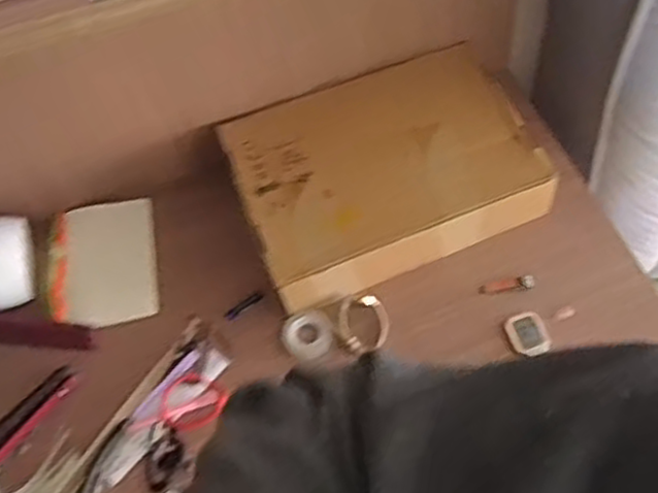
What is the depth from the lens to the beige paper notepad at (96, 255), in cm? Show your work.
Opposite edges: (103, 203), (103, 327)
Physical span across the line of sight ~ 13.8 cm
Span in pixels = 327 - 203 = 124 px
Focal length ~ 730 px
Depth = focal length * physical span / span in pixels = 730 * 13.8 / 124 = 81.2 cm
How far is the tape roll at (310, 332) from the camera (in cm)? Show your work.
Opposite edges: (280, 337), (334, 337)
Physical span across the line of sight ~ 5.7 cm
Span in pixels = 334 - 280 = 54 px
Depth = focal length * physical span / span in pixels = 730 * 5.7 / 54 = 77.1 cm
